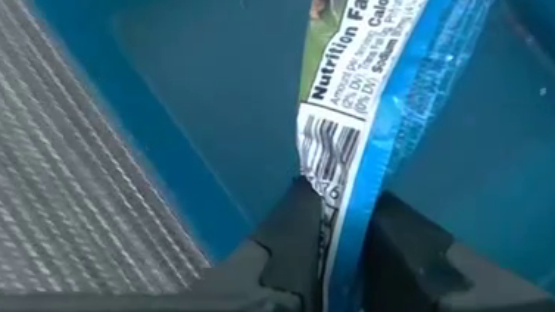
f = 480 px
Q: Say the depth of the surface at (78,249).
A: 23.5 centimeters.
Q: Depth of the surface at (356,49) from the viewer?
A: 9.0 centimeters.
Q: Tell me if the surface at (245,9) is nearer to the camera than 18 centimeters.
A: Nope.
Q: whats closer to the camera the surface at (268,264) or the surface at (133,259)
A: The surface at (268,264).
Q: Give me the range from the camera to the surface at (293,47).
A: 23.3 centimeters.
Q: Next, the distance between the surface at (245,9) and the surface at (293,47).
A: 3.1 centimeters.
Q: Given 55 centimeters, is the surface at (477,55) nearer the camera than that?
A: Yep.
